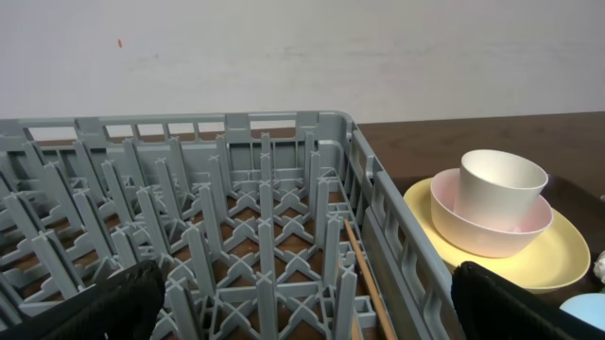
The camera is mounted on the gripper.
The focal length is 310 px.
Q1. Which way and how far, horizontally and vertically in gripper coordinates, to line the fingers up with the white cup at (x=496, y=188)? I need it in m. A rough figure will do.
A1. right: 0.18 m, then down: 0.07 m

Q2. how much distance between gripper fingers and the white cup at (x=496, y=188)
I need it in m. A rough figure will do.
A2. 0.26 m

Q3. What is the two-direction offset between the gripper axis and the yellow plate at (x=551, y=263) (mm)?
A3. right: 245 mm, then down: 144 mm

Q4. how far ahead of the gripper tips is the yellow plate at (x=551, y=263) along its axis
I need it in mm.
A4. 160 mm

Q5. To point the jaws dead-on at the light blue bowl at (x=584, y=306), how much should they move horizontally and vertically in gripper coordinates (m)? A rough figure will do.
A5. right: 0.21 m, then down: 0.12 m

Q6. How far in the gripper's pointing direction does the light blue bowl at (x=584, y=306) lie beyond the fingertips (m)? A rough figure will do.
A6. 0.09 m

